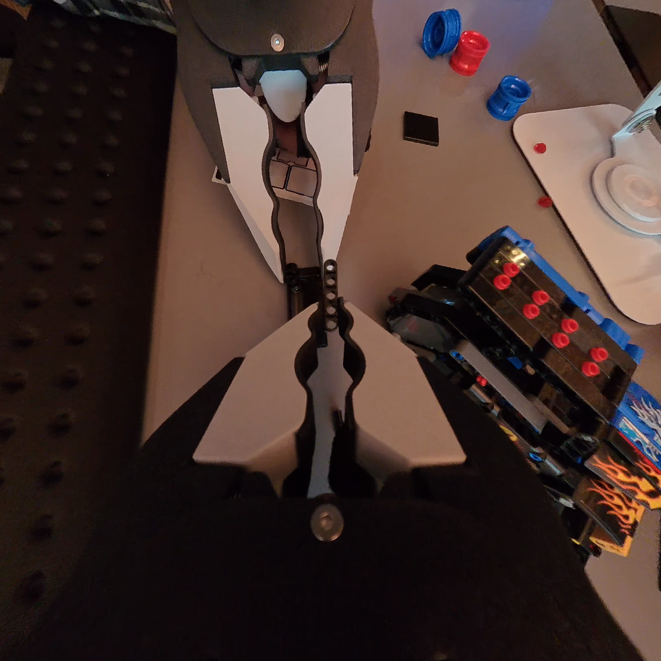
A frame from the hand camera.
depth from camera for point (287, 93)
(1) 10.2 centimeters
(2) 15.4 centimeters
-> 2
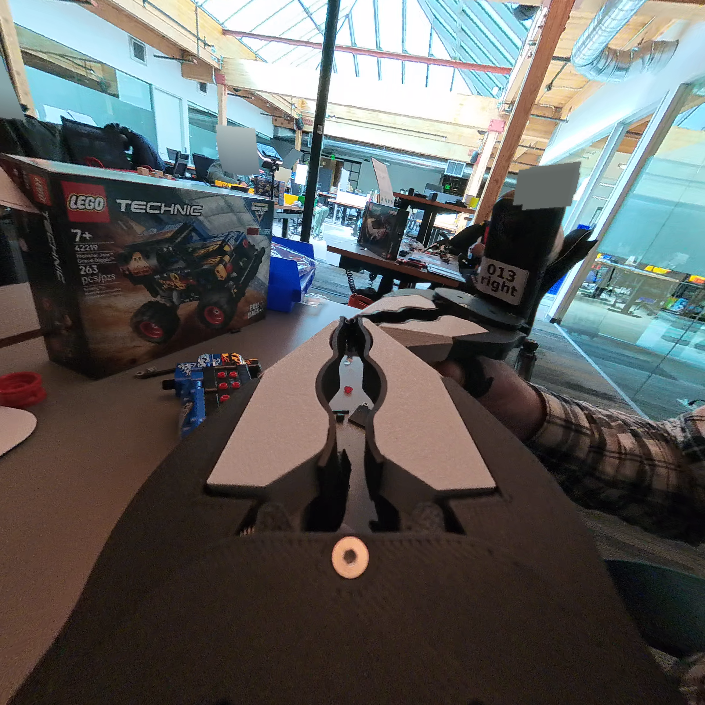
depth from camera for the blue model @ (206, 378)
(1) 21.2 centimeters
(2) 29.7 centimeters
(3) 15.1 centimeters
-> 1
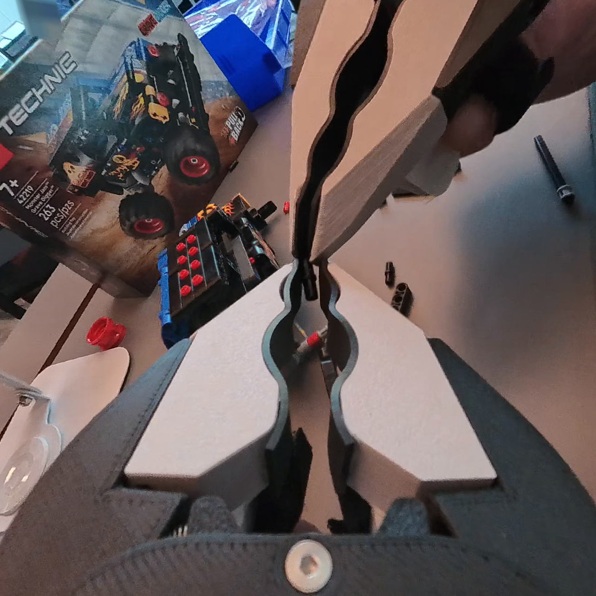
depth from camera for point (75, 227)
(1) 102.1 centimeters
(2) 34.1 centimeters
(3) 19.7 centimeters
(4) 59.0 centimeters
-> 2
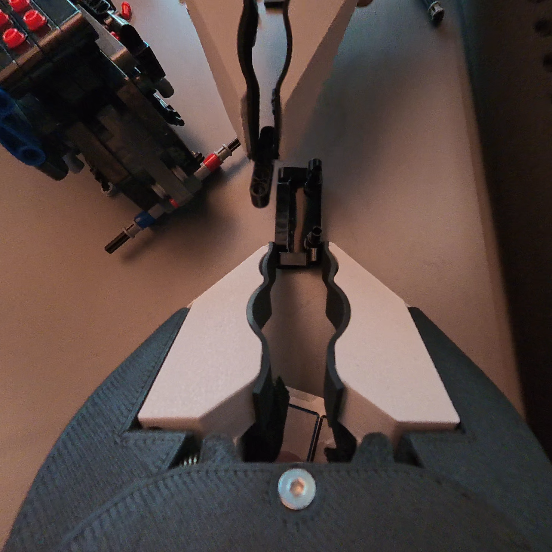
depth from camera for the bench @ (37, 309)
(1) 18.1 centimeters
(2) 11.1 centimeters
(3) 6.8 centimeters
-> 1
